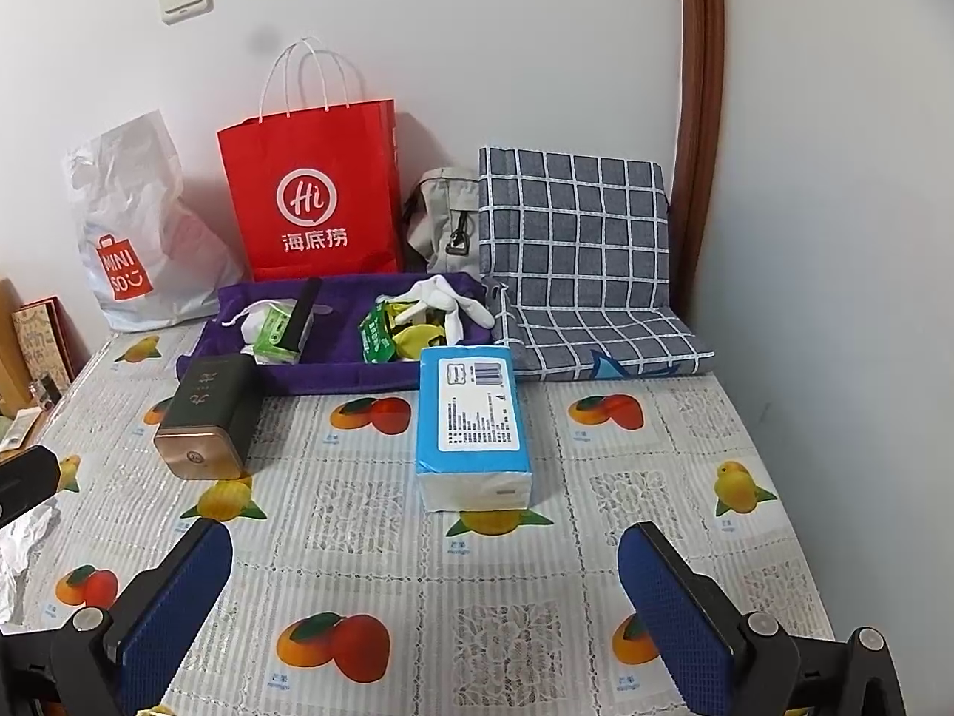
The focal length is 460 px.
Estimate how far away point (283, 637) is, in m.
0.290
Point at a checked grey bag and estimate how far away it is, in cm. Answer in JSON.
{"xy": [570, 231], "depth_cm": 53.8}
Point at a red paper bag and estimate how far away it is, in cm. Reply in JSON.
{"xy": [311, 177], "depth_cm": 54.4}
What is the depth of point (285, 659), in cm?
27.6
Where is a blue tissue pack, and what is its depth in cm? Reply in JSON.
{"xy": [472, 438], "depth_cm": 35.8}
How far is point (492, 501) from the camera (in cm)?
36.0
